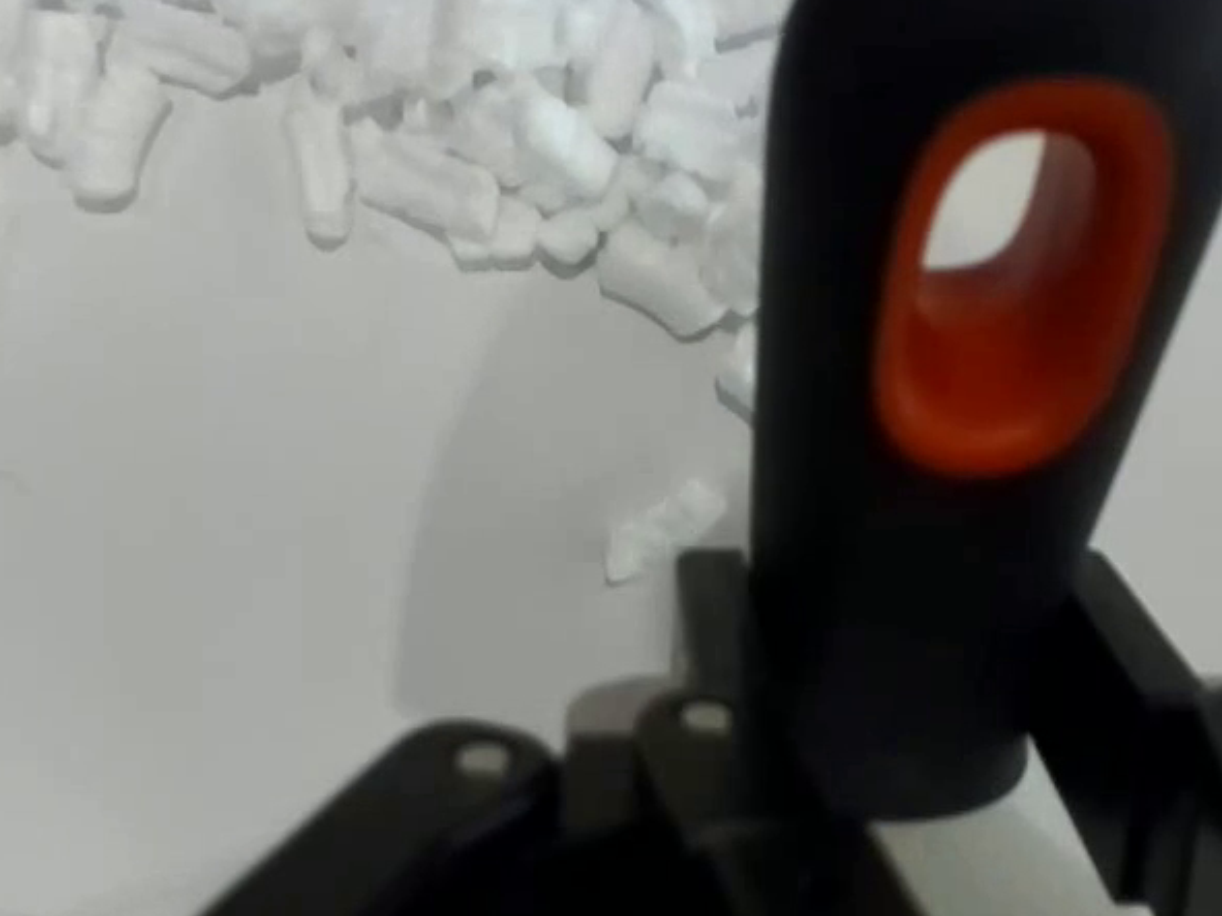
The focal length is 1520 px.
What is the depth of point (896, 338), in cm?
12.2
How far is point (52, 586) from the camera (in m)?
0.327
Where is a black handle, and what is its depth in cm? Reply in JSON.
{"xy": [1026, 1], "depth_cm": 9.9}
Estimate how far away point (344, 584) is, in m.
0.331
